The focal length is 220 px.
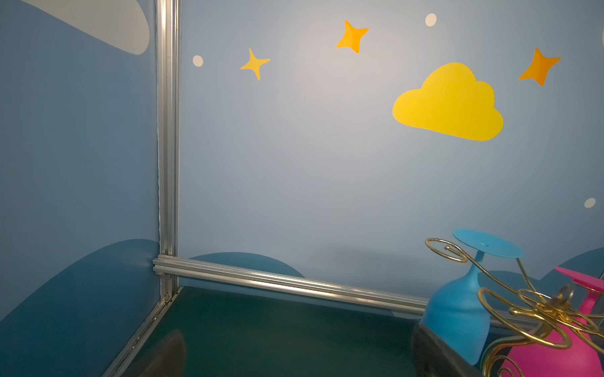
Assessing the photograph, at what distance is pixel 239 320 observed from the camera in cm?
48.7

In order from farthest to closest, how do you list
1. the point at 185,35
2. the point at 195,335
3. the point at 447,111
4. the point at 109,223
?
the point at 447,111
the point at 185,35
the point at 195,335
the point at 109,223

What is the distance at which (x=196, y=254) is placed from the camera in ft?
1.89

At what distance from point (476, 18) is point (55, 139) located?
2.382 feet

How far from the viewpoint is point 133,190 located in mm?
449

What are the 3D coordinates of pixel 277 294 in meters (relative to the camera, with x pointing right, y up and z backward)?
(-0.066, -0.265, -0.577)

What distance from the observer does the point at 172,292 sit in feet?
1.77

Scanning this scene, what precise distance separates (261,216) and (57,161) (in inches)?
14.13

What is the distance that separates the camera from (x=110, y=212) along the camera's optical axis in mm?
395

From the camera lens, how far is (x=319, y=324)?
520 mm

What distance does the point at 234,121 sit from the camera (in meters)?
0.50

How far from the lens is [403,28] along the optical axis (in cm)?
47.4

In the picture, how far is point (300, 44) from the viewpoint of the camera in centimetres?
47.3

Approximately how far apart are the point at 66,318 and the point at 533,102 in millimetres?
944

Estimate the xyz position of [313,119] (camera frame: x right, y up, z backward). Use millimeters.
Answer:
(24, 137, -507)

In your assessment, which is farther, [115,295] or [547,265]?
[547,265]

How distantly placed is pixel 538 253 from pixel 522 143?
11.75 inches

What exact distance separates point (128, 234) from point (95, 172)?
141 mm

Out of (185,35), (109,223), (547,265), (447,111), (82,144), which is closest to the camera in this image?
(82,144)

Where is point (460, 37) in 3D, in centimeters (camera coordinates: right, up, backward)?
(31.2, 27.5, -48.2)

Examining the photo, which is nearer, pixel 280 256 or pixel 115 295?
pixel 115 295

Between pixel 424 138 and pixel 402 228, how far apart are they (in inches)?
8.17
